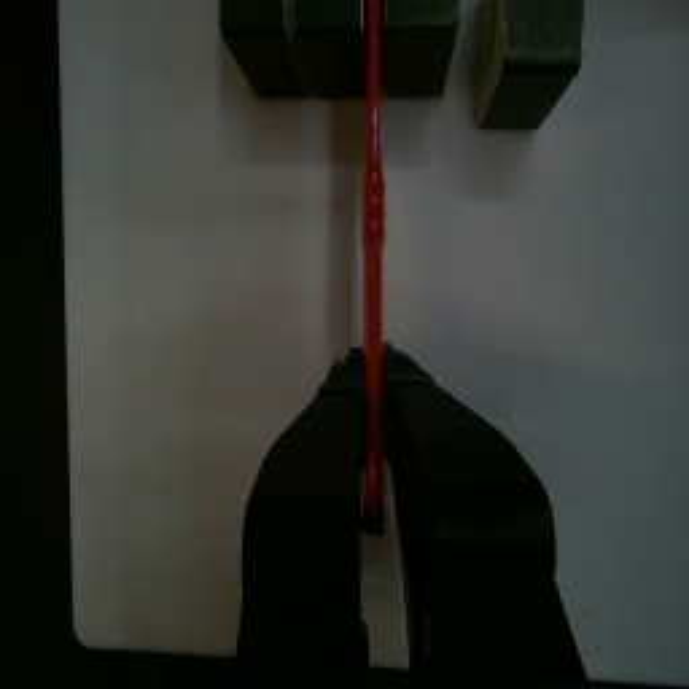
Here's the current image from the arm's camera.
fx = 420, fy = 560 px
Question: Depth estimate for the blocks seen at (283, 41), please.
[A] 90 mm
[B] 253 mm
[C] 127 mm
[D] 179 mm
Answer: C

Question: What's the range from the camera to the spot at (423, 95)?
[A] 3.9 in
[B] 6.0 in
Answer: B

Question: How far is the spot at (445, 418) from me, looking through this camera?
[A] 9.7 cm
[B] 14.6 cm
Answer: A

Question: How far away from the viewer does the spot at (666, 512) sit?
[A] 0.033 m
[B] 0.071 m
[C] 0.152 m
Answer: C

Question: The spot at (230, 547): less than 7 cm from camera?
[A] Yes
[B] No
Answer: B

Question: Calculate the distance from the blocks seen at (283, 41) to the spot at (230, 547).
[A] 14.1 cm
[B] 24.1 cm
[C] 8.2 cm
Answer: A

